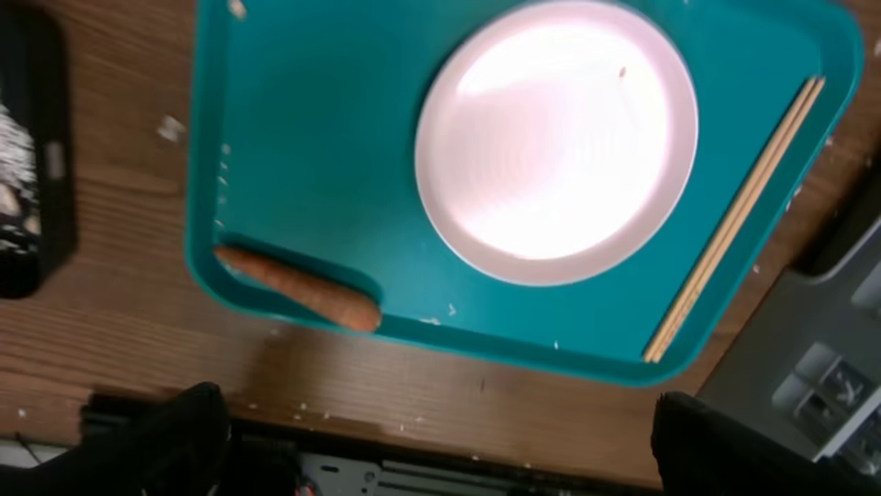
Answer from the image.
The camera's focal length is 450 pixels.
the teal tray at 317,69 lateral side:
left
tool tip to the white plate at 558,132 along axis:
9 in
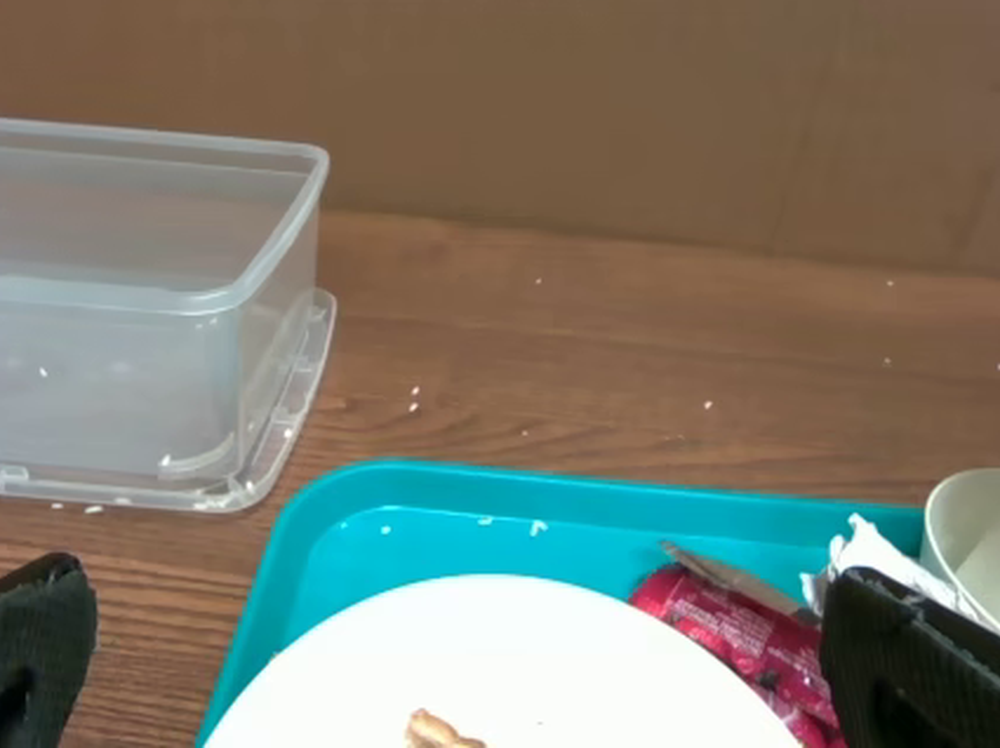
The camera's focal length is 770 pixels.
the white plate at 523,655 lateral side:
right
tool tip to the teal tray at 398,523 along axis:
7 in
